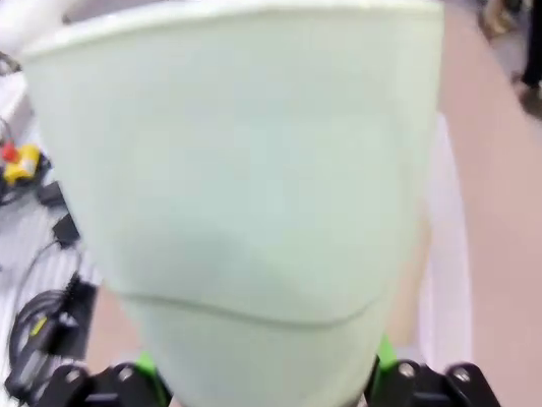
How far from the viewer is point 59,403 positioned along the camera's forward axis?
0.075 metres

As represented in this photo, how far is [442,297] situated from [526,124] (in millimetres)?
306

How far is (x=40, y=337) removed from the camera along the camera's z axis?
487mm

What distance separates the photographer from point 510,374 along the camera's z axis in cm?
29.6

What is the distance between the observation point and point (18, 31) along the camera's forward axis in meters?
0.437

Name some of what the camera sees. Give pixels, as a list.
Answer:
- mint green cup [247,208]

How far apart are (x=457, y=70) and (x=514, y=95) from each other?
10.2cm

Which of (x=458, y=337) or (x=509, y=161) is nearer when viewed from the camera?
(x=458, y=337)

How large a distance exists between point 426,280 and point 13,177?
80.3cm

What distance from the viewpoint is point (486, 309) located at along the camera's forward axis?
0.336 metres

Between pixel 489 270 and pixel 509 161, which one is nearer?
pixel 489 270

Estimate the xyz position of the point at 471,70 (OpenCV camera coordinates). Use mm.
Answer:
(326, -217, 516)

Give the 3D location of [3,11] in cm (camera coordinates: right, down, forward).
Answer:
(-41.5, -30.1, 41.1)

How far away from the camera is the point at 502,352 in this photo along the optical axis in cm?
31.0

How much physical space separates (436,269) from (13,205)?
828 mm

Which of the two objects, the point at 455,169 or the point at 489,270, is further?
the point at 455,169

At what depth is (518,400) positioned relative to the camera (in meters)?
0.280

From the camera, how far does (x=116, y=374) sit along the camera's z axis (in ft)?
0.305
